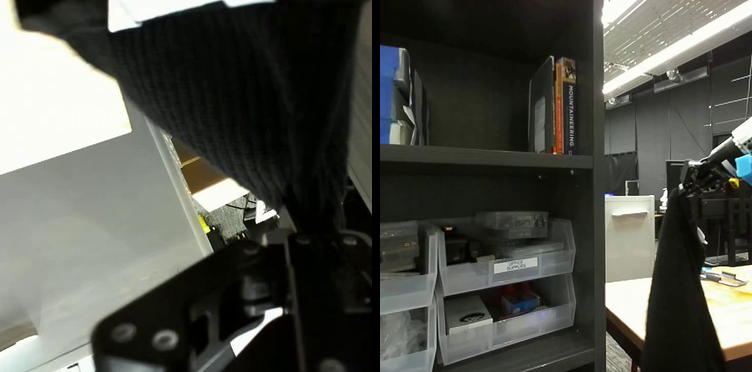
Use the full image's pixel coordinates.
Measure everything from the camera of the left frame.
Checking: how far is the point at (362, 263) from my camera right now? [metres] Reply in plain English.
0.11 m or so.
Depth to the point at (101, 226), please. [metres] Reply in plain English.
That's 1.60 m.
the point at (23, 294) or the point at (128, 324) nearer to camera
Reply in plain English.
the point at (128, 324)
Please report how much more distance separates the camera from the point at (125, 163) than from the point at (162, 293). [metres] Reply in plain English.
Around 1.50 m deeper.
